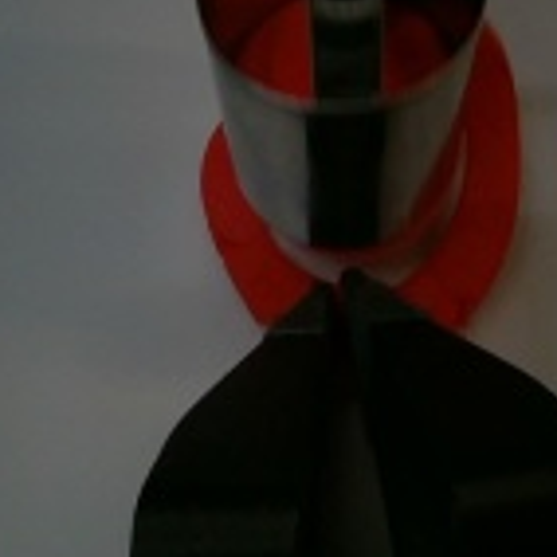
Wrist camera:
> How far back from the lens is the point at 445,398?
89mm
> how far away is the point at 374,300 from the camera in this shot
117mm
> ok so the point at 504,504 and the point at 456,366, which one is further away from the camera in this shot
The point at 456,366
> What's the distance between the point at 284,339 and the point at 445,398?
37mm
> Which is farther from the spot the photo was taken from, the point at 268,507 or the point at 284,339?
The point at 284,339
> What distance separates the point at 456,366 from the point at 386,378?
12mm
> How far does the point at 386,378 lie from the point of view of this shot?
102mm
